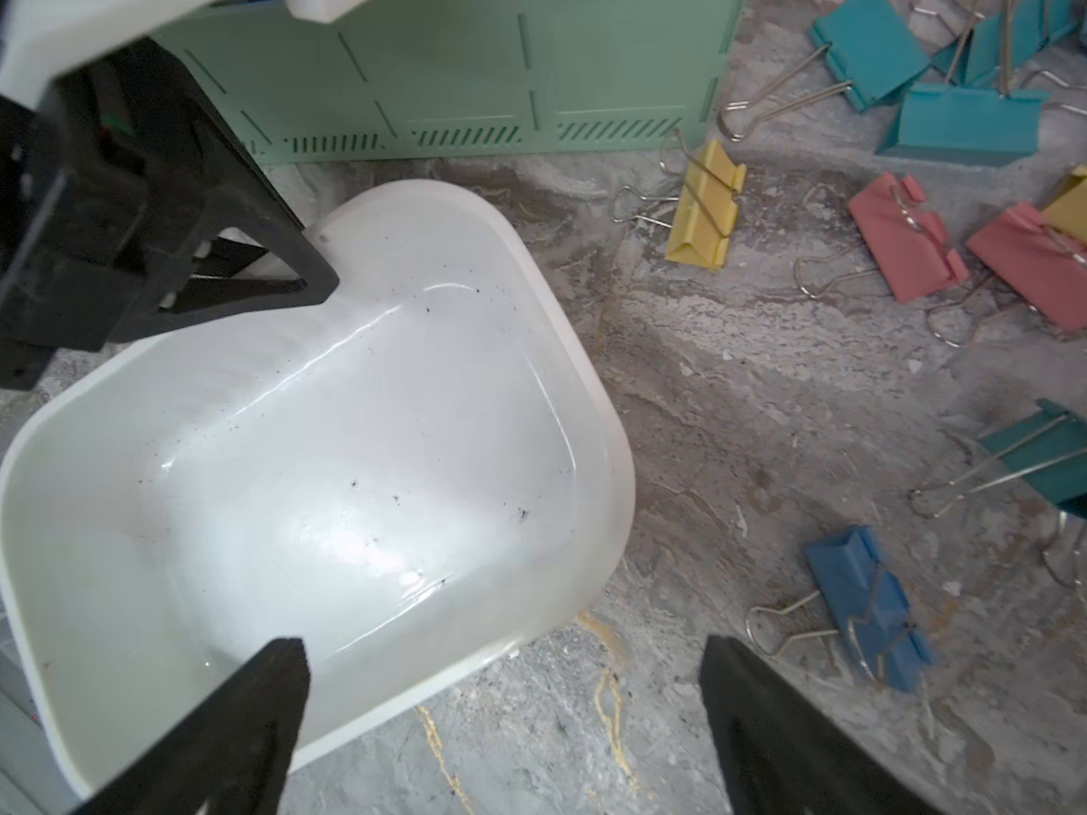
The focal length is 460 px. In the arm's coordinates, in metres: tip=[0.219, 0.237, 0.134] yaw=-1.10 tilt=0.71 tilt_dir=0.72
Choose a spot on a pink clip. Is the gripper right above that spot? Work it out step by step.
Pink clip: at (907, 236)
Going straight down, the gripper lands at: (563, 579)
Error right in the picture ≈ 0.152 m
Error up in the picture ≈ 0.138 m
Picture right, in the arm's axes = (cos(yaw), sin(yaw)) = (cos(-1.10), sin(-1.10)) = (0.454, -0.891)
Picture up, in the arm's axes = (-sin(yaw), cos(yaw)) = (0.891, 0.454)
Move = error right × picture right + error up × picture up = 0.152 × (0.454, -0.891) + 0.138 × (0.891, 0.454) = (0.192, -0.073) m
New position = tip + move = (0.219, 0.237) + (0.192, -0.073) = (0.411, 0.164) m
Distance to move = √(0.192² + (-0.073)²) = 0.205 m
Lined up (within 0.02 m)? 0.205 ≥ 0.02, so no
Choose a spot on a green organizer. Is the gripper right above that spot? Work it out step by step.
Green organizer: at (422, 77)
Going straight down, the gripper lands at: (563, 579)
Error right in the picture ≈ -0.059 m
Error up in the picture ≈ 0.217 m
Picture right, in the arm's axes = (cos(yaw), sin(yaw)) = (cos(-1.10), sin(-1.10)) = (0.454, -0.891)
Picture up, in the arm's axes = (-sin(yaw), cos(yaw)) = (0.891, 0.454)
Move = error right × picture right + error up × picture up = -0.059 × (0.454, -0.891) + 0.217 × (0.891, 0.454) = (0.167, 0.151) m
New position = tip + move = (0.219, 0.237) + (0.167, 0.151) = (0.386, 0.388) m
Distance to move = √(0.167² + 0.151²) = 0.225 m
Lined up (within 0.02 m)? 0.225 ≥ 0.02, so no
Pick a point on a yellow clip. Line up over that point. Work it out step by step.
Yellow clip: at (717, 179)
Going straight down, the gripper lands at: (563, 579)
Error right in the picture ≈ 0.078 m
Error up in the picture ≈ 0.173 m
Picture right, in the arm's axes = (cos(yaw), sin(yaw)) = (cos(-1.10), sin(-1.10)) = (0.454, -0.891)
Picture up, in the arm's axes = (-sin(yaw), cos(yaw)) = (0.891, 0.454)
Move = error right × picture right + error up × picture up = 0.078 × (0.454, -0.891) + 0.173 × (0.891, 0.454) = (0.190, 0.009) m
New position = tip + move = (0.219, 0.237) + (0.190, 0.009) = (0.409, 0.246) m
Distance to move = √(0.190² + 0.009²) = 0.190 m
Already lined up (within 0.02 m)? 0.190 ≥ 0.02, so no
